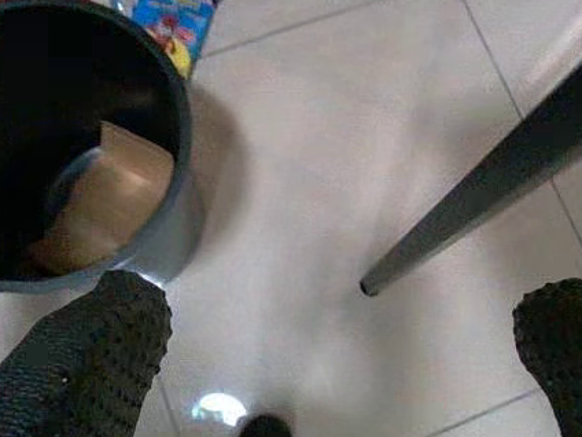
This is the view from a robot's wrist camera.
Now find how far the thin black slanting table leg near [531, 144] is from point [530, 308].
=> ~13.6 cm
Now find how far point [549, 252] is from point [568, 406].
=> ~68.5 cm
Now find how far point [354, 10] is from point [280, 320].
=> ~44.0 cm
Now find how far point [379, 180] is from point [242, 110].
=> ~20.4 cm
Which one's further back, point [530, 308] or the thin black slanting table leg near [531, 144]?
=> the thin black slanting table leg near [531, 144]
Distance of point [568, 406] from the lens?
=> ~8.6 cm
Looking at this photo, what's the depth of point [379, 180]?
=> ~72.3 cm
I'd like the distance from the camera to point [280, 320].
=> ~67.6 cm
